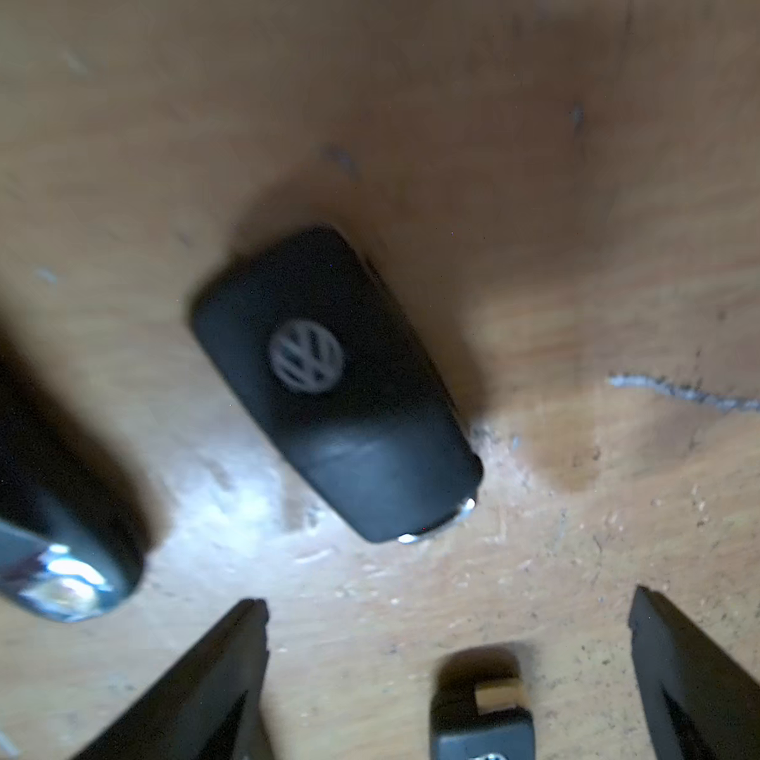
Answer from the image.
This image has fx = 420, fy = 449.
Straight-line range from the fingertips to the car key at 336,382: 0.06 m.
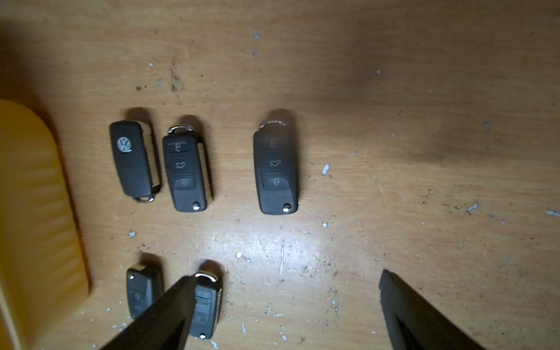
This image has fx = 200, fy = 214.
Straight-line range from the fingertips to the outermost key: 0.07 m.
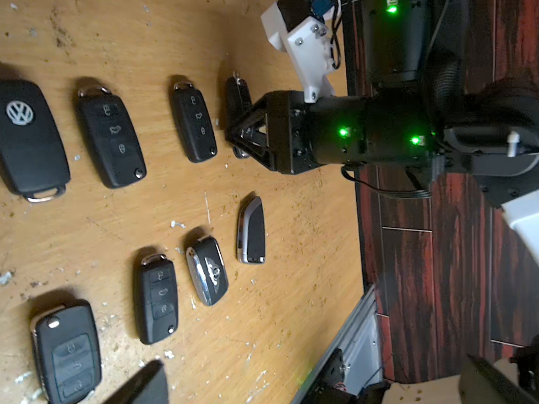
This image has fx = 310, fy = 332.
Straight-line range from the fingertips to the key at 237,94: 0.31 m.
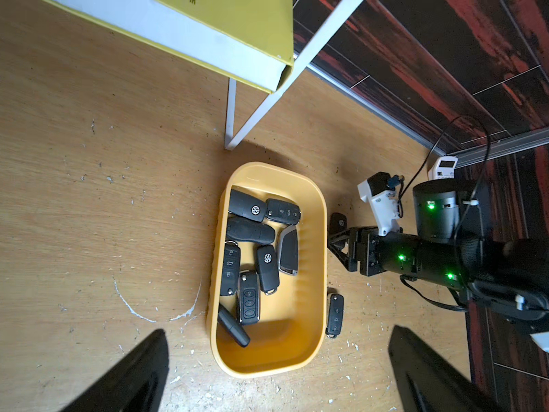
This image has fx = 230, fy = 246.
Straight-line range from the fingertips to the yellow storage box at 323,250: 0.27 m.
